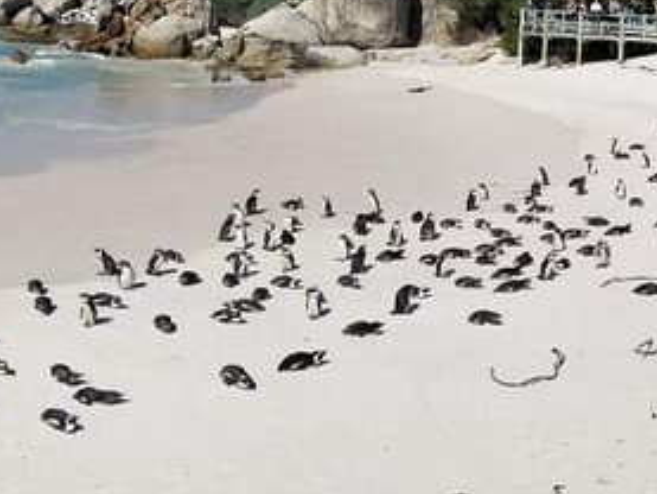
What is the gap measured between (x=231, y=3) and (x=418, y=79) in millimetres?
26942

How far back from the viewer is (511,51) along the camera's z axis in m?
42.9

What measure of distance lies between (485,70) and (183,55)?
13866 millimetres

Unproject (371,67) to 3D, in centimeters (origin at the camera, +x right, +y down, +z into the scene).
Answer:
(144, -600, 4271)

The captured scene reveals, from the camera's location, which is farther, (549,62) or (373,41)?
(373,41)

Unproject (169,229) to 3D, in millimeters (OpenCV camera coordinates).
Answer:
(-2202, -257, 18122)

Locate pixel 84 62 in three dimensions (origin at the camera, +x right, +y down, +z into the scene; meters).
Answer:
(-8.90, -6.75, 47.51)

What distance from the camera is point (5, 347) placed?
12.4m

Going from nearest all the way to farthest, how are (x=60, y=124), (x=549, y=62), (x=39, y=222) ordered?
(x=39, y=222), (x=60, y=124), (x=549, y=62)

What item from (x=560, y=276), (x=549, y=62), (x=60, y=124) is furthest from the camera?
(x=549, y=62)

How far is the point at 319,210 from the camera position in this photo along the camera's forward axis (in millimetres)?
19398

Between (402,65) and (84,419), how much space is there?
1341 inches

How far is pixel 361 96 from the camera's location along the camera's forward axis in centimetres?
3455

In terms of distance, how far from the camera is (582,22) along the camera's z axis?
38.3 metres

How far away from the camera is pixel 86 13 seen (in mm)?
65564

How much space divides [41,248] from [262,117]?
1459cm

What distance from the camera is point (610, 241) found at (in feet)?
50.8

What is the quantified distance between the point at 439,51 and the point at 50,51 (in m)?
16.5

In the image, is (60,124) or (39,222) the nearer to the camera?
(39,222)

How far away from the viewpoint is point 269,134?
28.0 metres

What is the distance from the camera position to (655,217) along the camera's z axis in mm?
16977

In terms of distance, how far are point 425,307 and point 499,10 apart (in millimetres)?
35995
